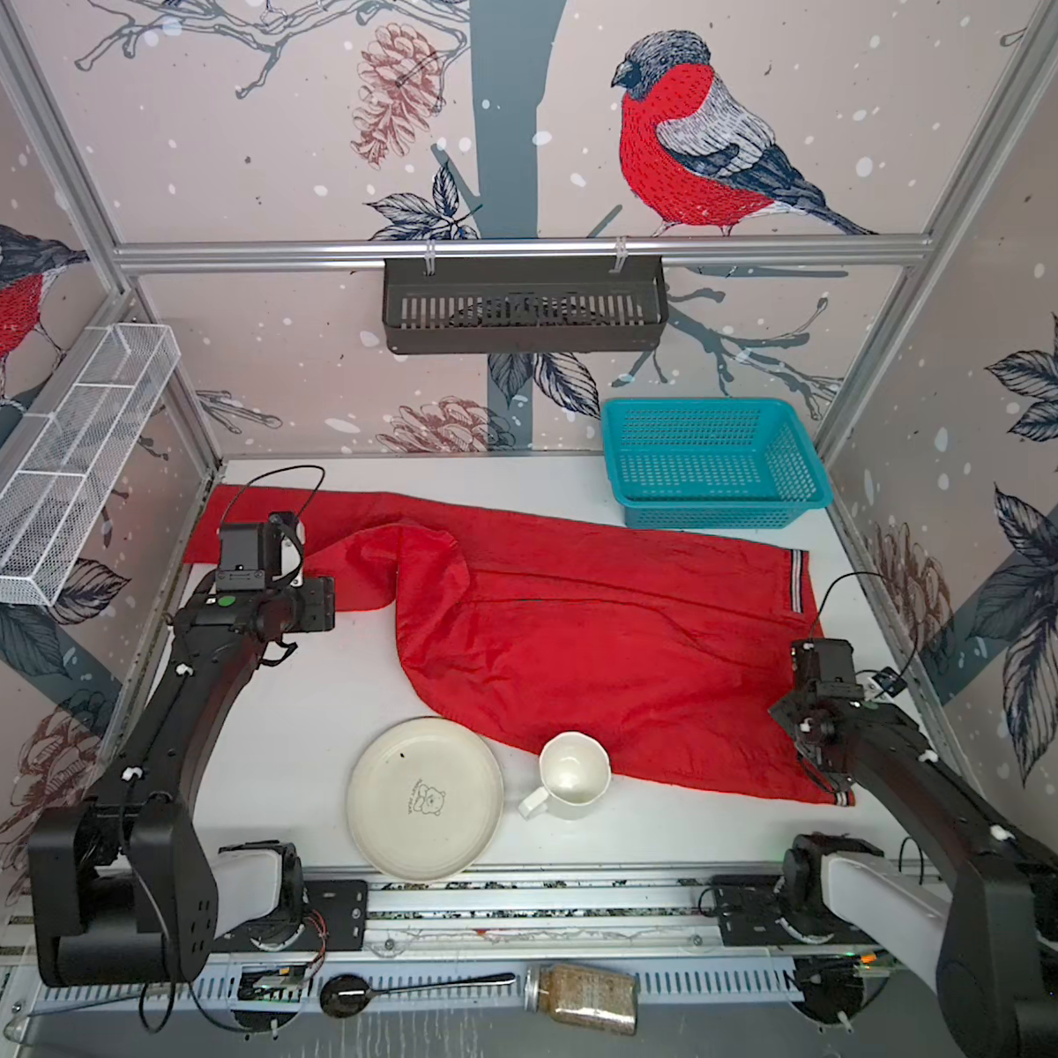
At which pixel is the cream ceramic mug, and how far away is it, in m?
(576, 768), 0.817 m
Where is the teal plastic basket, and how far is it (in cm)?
(714, 461), 124.0 cm
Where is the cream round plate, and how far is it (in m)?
(425, 800), 0.832 m
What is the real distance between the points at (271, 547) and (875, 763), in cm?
62.1
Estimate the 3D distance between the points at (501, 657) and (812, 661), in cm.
41.7
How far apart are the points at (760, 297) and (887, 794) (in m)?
0.78
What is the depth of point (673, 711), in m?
0.89
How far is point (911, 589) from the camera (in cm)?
102.0
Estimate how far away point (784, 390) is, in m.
1.18
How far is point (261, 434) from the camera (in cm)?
126.3
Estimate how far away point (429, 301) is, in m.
0.97
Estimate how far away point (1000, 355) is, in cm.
81.4
